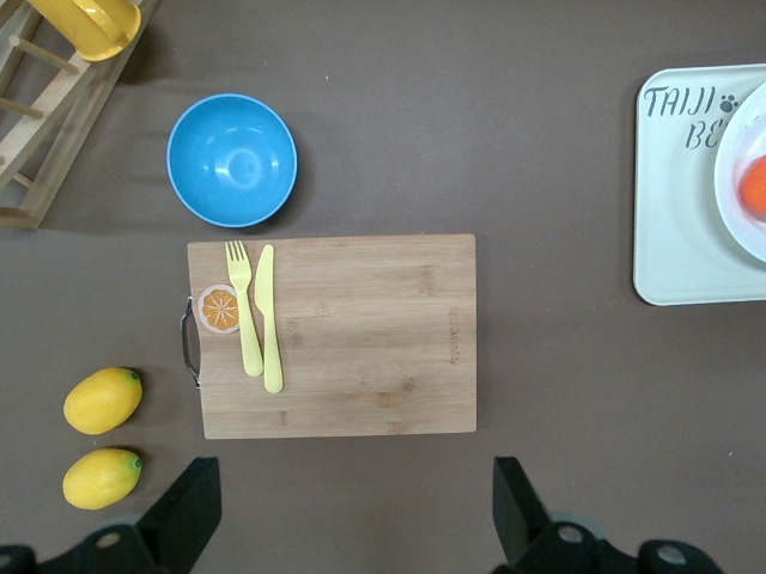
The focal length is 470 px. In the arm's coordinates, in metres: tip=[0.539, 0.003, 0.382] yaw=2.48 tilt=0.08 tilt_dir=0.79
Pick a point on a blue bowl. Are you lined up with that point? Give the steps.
Blue bowl: at (232, 156)
Going straight down, the gripper lands at: (381, 292)
Offset right in the picture ≈ -0.162 m
Offset up in the picture ≈ 0.156 m
Picture right, in the arm's axes = (cos(yaw), sin(yaw)) = (cos(2.48), sin(2.48)) = (-0.789, 0.614)
Picture up, in the arm's axes = (-sin(yaw), cos(yaw)) = (-0.614, -0.789)
Move = offset right × picture right + offset up × picture up = -0.162 × (-0.789, 0.614) + 0.156 × (-0.614, -0.789) = (0.032, -0.223) m
Target = tip + move = (0.539, 0.003) + (0.032, -0.223) = (0.571, -0.220) m
Distance to move = √(0.032² + (-0.223)²) = 0.225 m
Lined up (within 0.02 m)? 0.225 ≥ 0.02, so no
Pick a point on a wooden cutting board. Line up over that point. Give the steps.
Wooden cutting board: at (376, 311)
Going straight down, the gripper lands at: (381, 292)
Offset right in the picture ≈ -0.006 m
Offset up in the picture ≈ -0.022 m
Picture right, in the arm's axes = (cos(yaw), sin(yaw)) = (cos(2.48), sin(2.48)) = (-0.789, 0.614)
Picture up, in the arm's axes = (-sin(yaw), cos(yaw)) = (-0.614, -0.789)
Move = offset right × picture right + offset up × picture up = -0.006 × (-0.789, 0.614) + (-0.022) × (-0.614, -0.789) = (0.018, 0.014) m
Target = tip + move = (0.539, 0.003) + (0.018, 0.014) = (0.557, 0.017) m
Distance to move = √(0.018² + 0.014²) = 0.023 m
Already lined up (within 0.02 m)? 0.023 ≥ 0.02, so no
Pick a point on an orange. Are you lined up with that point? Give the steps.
Orange: at (217, 304)
Going straight down, the gripper lands at: (381, 292)
Offset right in the picture ≈ -0.190 m
Offset up in the picture ≈ -0.010 m
Picture right, in the arm's axes = (cos(yaw), sin(yaw)) = (cos(2.48), sin(2.48)) = (-0.789, 0.614)
Picture up, in the arm's axes = (-sin(yaw), cos(yaw)) = (-0.614, -0.789)
Move = offset right × picture right + offset up × picture up = -0.190 × (-0.789, 0.614) + (-0.010) × (-0.614, -0.789) = (0.156, -0.109) m
Target = tip + move = (0.539, 0.003) + (0.156, -0.109) = (0.695, -0.106) m
Distance to move = √(0.156² + (-0.109)²) = 0.190 m
Lined up (within 0.02 m)? 0.190 ≥ 0.02, so no
